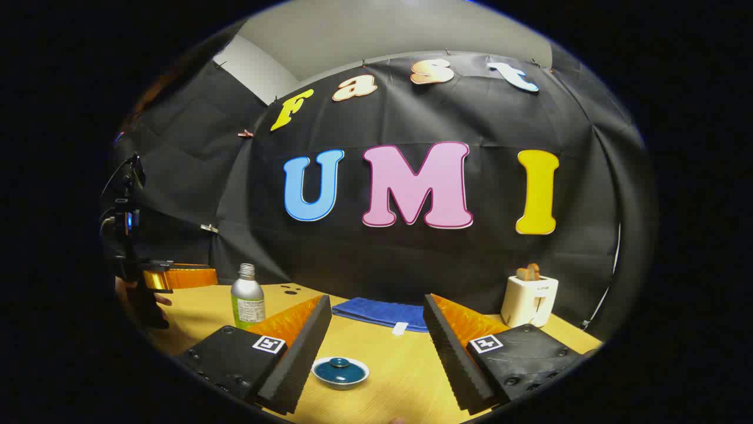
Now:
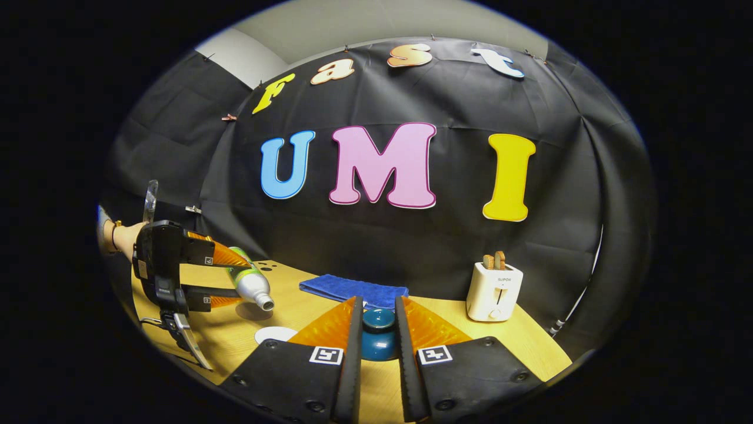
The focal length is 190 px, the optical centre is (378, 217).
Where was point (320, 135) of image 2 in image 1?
[349, 155]
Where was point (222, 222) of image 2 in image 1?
[240, 242]
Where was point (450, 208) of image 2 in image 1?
[486, 226]
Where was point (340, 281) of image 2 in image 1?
[373, 303]
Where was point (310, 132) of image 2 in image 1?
[338, 152]
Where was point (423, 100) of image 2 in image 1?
[452, 119]
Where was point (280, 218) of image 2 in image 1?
[306, 240]
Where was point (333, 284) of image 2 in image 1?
[367, 307]
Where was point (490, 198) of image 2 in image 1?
[522, 213]
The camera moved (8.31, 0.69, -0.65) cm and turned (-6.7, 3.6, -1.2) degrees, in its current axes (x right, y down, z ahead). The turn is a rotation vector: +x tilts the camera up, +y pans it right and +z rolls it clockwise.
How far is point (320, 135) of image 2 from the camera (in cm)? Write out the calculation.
In image 1: (349, 155)
Lens distortion: too large to triangulate
Depth ≈ 71.2 cm
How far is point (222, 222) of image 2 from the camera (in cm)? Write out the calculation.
In image 1: (240, 242)
Lens distortion: too large to triangulate
Depth ≈ 92.1 cm
